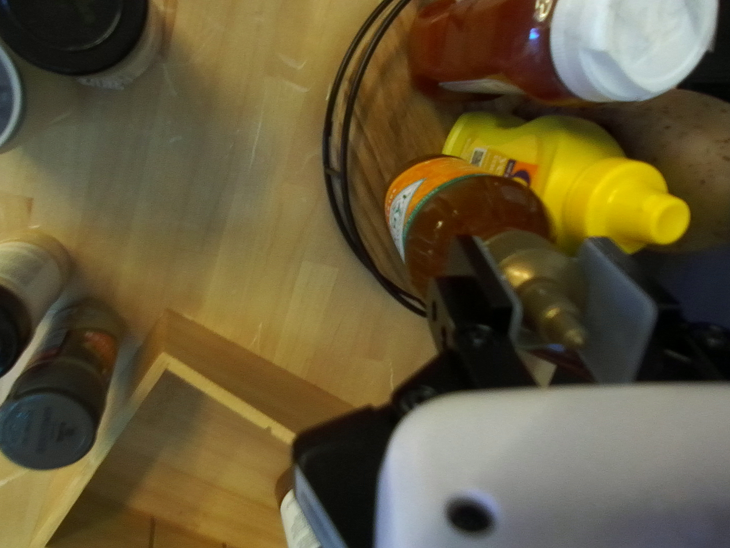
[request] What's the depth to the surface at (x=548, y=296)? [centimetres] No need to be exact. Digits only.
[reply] 15
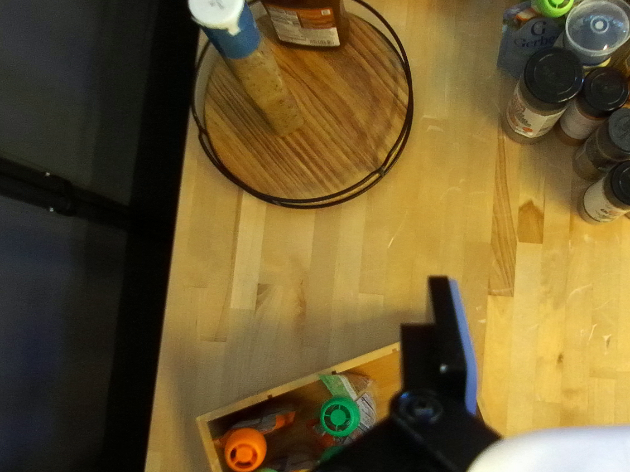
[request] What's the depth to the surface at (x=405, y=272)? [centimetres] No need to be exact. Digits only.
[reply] 64
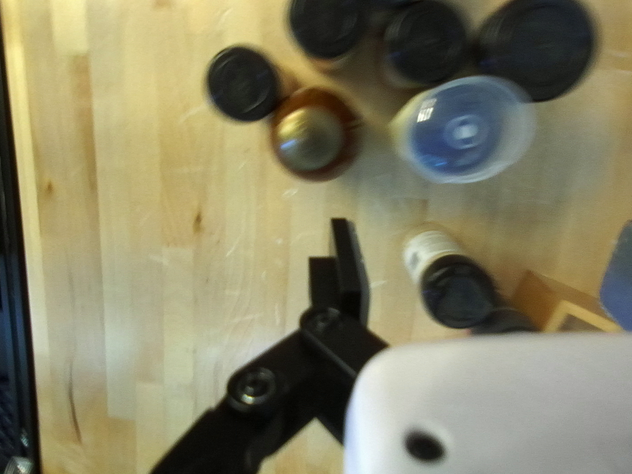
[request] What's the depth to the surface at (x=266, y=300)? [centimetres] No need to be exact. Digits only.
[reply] 41
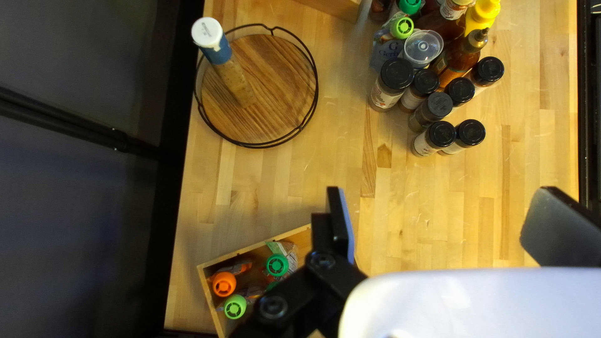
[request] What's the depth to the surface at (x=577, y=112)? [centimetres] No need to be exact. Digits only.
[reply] 64
